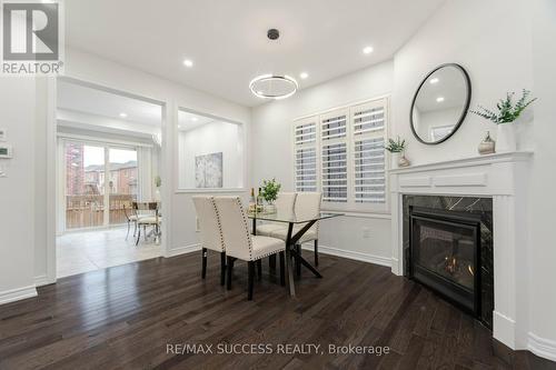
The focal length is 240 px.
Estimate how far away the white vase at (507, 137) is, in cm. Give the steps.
Endpoints: (506, 122), (506, 152)
Actual size ~ 21.5 cm
Size in the image = 152 - 122 = 30 px
Distance = focal length * actual size / size in the image = 240 * 21.5 / 30 = 172.0 cm
